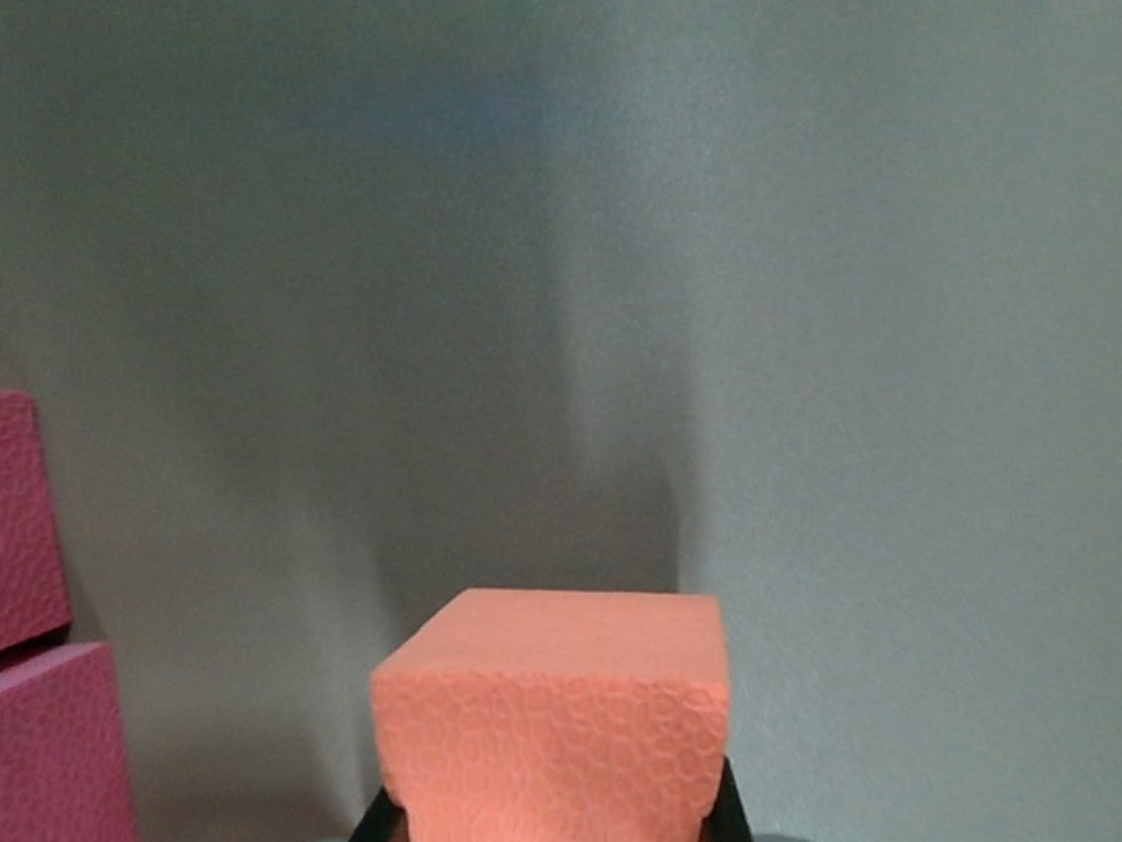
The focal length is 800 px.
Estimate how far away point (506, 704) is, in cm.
12.6
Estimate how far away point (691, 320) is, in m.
0.21
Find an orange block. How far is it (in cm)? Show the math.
Location: (553, 723)
Edge pixels: (388, 790), (716, 790)
Span in pixels = 716 - 388 = 328 px
Actual span ≈ 5.3 cm
Distance from the camera = focal length * actual span / span in pixels = 800 * 5.3 / 328 = 12.9 cm
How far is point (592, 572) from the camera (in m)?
0.21
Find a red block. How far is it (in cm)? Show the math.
Location: (7, 578)
Edge pixels: (10, 393), (10, 646)
Span in pixels = 646 - 393 = 253 px
Actual span ≈ 6.1 cm
Distance from the camera = focal length * actual span / span in pixels = 800 * 6.1 / 253 = 19.3 cm
